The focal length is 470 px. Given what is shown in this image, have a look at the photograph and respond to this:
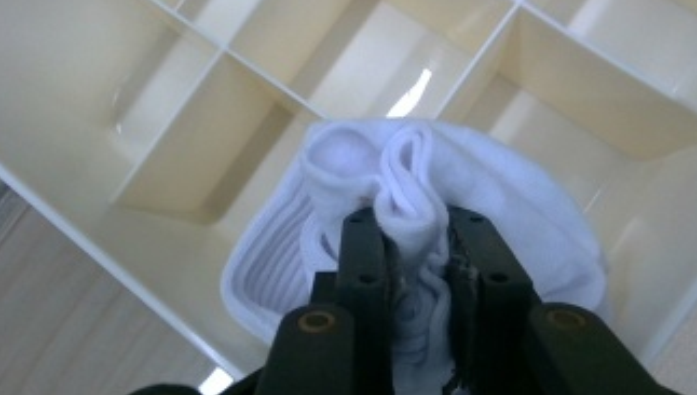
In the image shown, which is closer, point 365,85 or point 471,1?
point 471,1

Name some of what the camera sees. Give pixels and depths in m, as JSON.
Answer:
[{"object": "bunched white sock", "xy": [523, 225], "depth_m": 0.096}]

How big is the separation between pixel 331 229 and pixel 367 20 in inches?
4.46

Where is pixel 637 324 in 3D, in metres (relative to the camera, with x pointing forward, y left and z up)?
(0.096, -0.062, -0.027)

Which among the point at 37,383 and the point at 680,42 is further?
the point at 37,383

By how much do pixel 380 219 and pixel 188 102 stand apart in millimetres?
83

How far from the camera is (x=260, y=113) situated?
0.594 feet

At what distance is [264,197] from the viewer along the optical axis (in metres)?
0.18

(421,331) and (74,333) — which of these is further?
(74,333)

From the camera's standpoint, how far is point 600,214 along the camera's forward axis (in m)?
0.16

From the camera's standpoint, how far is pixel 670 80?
16.4 cm

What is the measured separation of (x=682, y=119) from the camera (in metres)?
0.12

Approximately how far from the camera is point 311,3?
16.5 cm

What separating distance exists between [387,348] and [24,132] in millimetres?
135

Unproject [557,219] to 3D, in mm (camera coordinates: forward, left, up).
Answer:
(96, -44, -5)

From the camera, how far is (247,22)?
0.469ft

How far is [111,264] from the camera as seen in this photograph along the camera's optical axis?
0.11m

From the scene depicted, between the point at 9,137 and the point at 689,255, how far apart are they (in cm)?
17.7
